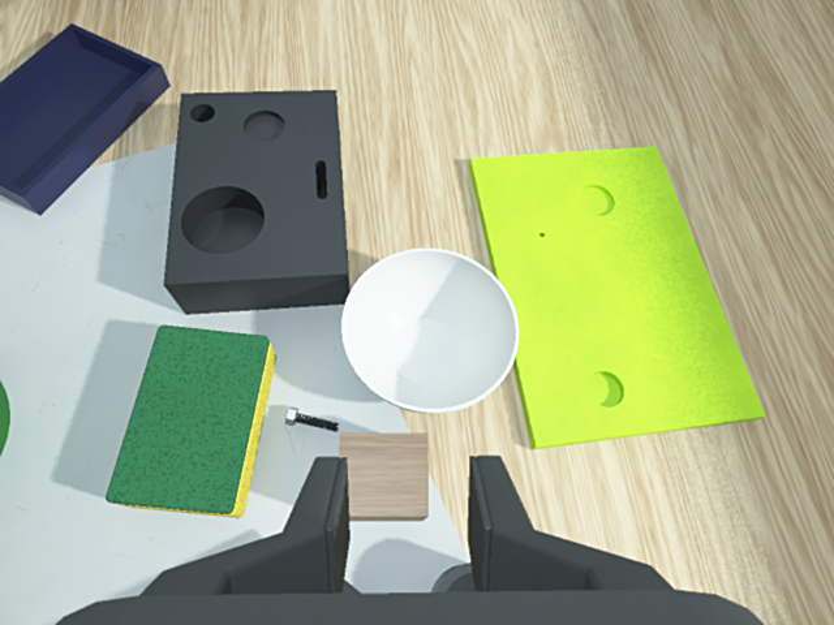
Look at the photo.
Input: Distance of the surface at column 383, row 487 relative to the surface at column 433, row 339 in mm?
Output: 105 mm
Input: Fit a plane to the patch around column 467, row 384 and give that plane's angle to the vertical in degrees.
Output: 43°
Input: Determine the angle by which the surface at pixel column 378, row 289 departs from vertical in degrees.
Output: 29°
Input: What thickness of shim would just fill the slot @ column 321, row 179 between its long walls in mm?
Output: 7 mm
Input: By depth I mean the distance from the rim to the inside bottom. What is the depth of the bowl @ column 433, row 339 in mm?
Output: 40 mm
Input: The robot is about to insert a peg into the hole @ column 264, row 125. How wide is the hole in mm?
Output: 26 mm
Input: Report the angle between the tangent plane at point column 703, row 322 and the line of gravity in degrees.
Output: 90°
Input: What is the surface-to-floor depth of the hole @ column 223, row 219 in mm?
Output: 22 mm
